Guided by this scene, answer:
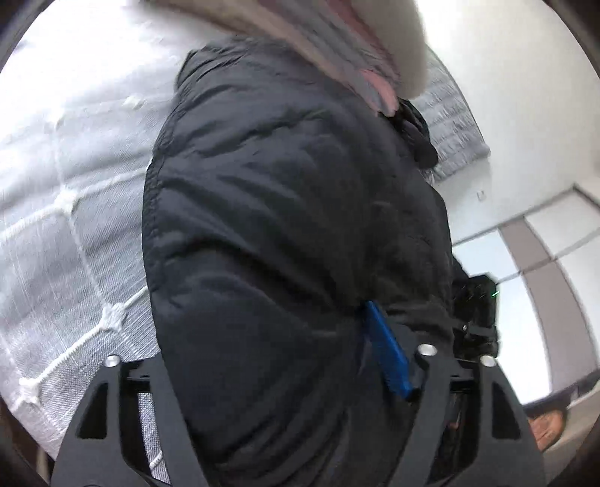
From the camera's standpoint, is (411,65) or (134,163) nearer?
(134,163)

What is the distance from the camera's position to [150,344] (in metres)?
0.107

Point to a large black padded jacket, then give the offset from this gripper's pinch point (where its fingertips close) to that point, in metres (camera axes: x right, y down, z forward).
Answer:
[284,225], offset (-0.004, -0.041, -0.055)

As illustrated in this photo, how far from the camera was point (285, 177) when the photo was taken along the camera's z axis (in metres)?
0.080

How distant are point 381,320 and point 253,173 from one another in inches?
3.06

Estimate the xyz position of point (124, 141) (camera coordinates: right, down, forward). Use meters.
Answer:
(-0.126, -0.075, 0.124)

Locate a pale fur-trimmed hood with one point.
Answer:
[375, 45]

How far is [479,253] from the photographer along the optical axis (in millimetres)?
1527

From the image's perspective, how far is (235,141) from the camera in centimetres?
8.3

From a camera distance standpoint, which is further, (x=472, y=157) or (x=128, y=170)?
(x=472, y=157)

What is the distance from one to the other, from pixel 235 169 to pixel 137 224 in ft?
0.307

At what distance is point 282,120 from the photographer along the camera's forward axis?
9.1 cm

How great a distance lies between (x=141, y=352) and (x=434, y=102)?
188.6cm

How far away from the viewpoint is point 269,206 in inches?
2.95

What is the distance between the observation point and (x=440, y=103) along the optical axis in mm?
1216

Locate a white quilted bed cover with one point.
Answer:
[67, 225]

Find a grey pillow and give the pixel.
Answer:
(450, 124)

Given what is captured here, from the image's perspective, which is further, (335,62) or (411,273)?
(335,62)

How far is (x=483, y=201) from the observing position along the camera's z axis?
5.056 feet

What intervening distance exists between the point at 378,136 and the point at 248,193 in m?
0.096

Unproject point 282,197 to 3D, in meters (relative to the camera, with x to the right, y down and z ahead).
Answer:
(-0.005, -0.015, 0.077)
